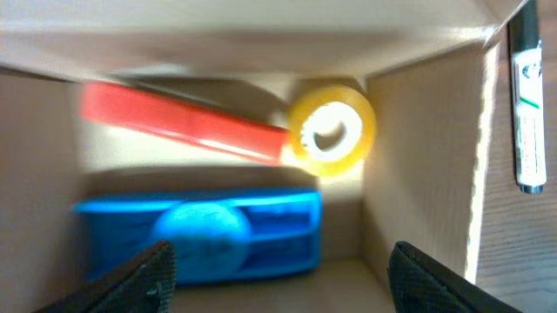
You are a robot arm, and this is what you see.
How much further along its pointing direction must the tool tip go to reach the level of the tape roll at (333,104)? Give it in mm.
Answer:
Approx. 94 mm
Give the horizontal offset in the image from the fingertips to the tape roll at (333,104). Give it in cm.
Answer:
3.2 cm to the right
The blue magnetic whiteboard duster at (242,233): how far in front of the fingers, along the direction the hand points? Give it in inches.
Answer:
Approx. 2.4 in
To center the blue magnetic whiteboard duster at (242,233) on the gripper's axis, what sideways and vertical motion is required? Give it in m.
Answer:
0.022 m to the left, 0.043 m down
